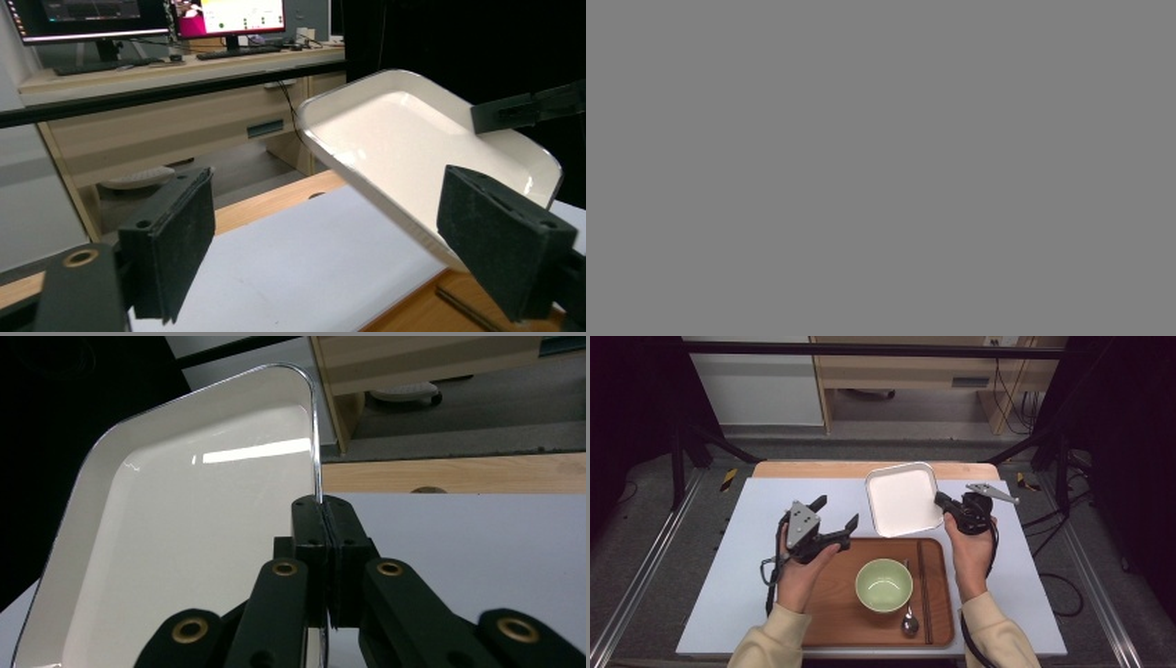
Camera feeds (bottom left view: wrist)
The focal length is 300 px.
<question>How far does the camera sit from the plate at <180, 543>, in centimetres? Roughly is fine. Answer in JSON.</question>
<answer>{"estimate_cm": 15}</answer>
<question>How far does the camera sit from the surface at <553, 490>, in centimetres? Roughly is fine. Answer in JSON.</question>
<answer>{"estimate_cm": 32}</answer>
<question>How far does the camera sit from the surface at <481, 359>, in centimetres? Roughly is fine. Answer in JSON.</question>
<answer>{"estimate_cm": 108}</answer>
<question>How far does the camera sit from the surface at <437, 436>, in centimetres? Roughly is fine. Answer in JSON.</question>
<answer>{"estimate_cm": 144}</answer>
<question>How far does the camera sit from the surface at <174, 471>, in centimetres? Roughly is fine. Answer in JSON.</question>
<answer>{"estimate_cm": 17}</answer>
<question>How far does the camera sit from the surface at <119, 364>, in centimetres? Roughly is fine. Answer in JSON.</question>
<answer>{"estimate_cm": 114}</answer>
